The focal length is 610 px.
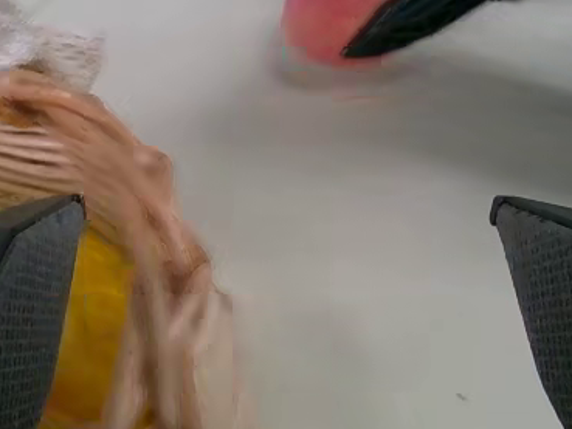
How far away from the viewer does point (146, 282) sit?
0.112 m

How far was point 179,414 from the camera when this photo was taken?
102mm

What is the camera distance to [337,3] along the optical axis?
284 mm

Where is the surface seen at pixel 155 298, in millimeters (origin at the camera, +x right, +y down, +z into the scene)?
(-24, 15, 111)

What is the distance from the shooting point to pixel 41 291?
0.270 ft

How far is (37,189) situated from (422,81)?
0.203m

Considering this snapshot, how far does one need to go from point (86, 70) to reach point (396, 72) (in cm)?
19.1

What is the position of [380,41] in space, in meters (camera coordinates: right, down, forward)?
(0.043, -0.080, 0.280)

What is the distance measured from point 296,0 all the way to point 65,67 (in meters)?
0.161

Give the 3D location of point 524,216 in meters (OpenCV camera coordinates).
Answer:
(0.037, 0.000, 0.098)

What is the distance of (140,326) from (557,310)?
0.065m

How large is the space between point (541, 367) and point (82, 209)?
0.248ft

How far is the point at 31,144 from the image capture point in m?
0.176

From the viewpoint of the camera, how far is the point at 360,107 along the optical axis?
30.1 centimetres

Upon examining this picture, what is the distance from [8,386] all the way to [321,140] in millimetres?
227

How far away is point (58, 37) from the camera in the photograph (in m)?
0.167

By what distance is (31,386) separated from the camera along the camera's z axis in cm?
7.8

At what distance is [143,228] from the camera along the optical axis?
123 millimetres
